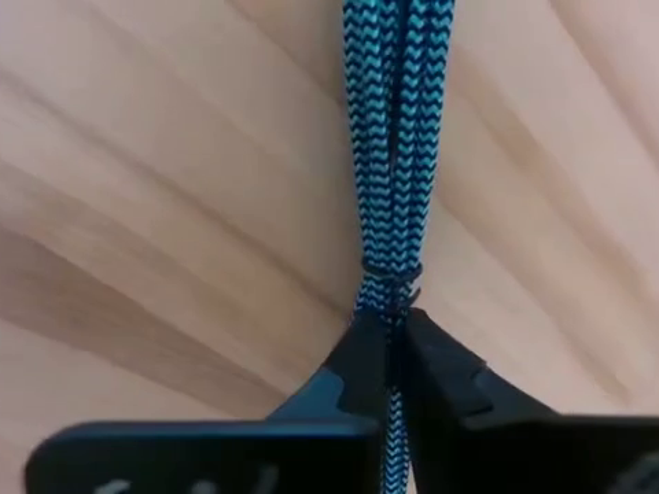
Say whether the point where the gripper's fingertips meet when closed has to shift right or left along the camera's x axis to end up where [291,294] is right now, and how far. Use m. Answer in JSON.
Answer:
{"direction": "left", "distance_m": 0.026}

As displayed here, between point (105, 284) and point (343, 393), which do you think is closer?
point (343, 393)

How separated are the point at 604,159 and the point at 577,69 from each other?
2.8 centimetres

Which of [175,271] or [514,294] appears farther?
[514,294]

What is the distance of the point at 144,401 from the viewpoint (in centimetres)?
12.2

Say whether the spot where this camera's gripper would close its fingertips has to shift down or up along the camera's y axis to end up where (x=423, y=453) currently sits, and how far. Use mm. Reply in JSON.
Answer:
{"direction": "down", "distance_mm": 18}

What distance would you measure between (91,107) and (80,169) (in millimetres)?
14

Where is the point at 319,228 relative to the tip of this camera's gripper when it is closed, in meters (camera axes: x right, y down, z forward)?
(-0.019, -0.024, 0.010)

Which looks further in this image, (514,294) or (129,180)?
(514,294)

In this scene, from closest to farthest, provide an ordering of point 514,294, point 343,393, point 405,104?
1. point 343,393
2. point 405,104
3. point 514,294

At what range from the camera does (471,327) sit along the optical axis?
0.445ft

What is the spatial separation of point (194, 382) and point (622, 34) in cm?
15.2

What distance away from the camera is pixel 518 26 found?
113 mm

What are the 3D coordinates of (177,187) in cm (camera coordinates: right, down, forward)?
(-3.6, -1.4, 10.9)

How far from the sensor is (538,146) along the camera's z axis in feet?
0.404

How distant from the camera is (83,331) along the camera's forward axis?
4.50 inches

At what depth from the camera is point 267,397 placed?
129 mm

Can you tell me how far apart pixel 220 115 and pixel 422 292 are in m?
0.073

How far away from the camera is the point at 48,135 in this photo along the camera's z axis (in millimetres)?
101

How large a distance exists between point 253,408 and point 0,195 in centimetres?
8.2

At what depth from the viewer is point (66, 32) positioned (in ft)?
0.316

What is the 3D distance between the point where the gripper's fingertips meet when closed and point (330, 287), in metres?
0.023

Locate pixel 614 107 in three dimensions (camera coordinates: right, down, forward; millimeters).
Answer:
(83, -40, 124)

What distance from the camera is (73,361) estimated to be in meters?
0.116

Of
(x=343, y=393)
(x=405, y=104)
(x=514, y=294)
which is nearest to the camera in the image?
(x=343, y=393)

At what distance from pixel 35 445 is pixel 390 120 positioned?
0.406ft

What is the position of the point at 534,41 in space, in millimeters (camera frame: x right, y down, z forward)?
(54, -54, 115)
